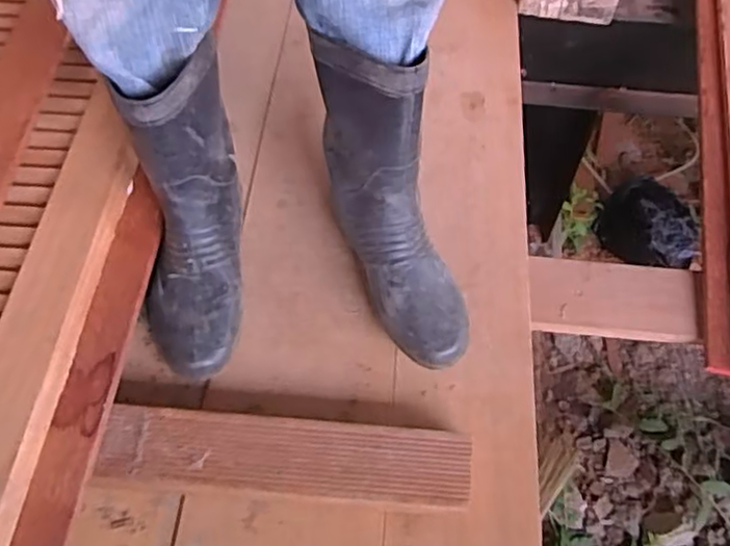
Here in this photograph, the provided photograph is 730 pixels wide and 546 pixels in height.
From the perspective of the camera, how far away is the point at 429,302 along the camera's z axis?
26.34 inches

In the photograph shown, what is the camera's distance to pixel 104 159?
0.746 metres

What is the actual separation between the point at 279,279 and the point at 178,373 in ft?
0.476

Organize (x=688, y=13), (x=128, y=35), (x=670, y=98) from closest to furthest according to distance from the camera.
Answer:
(x=128, y=35) < (x=688, y=13) < (x=670, y=98)

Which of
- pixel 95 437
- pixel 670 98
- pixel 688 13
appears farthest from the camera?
pixel 670 98

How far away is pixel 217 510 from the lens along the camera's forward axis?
2.100 feet

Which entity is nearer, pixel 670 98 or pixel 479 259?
pixel 479 259

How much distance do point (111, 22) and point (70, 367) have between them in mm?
324

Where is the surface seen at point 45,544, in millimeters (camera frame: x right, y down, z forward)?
(-270, 230, 583)

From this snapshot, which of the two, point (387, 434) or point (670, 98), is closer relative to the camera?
point (387, 434)

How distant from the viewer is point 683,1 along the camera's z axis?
970 millimetres

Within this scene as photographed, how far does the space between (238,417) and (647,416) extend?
1.290 m

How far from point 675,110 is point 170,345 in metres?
0.957

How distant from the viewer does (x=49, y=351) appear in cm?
63.1

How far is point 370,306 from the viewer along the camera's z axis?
740 mm

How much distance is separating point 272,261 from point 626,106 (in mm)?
779

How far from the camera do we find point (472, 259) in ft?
2.512

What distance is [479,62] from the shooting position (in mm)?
916

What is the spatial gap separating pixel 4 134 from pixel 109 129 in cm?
10.4

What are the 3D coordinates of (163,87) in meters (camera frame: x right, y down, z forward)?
(-0.173, -0.160, 0.580)

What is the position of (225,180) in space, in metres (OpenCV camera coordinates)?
(-0.145, -0.097, 0.699)

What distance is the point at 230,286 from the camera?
70.0cm
